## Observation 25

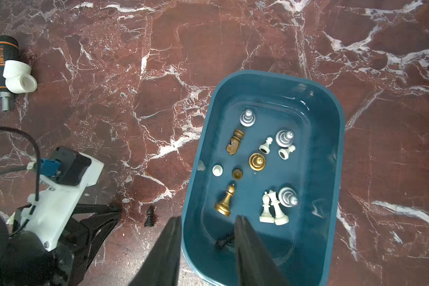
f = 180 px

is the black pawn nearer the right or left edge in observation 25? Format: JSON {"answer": "left"}
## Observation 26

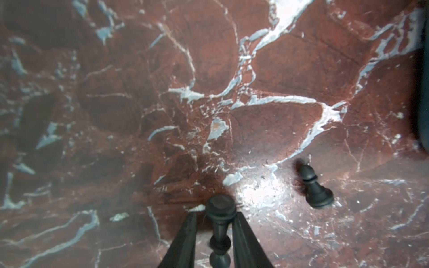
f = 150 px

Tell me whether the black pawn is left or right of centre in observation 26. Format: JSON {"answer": "right"}
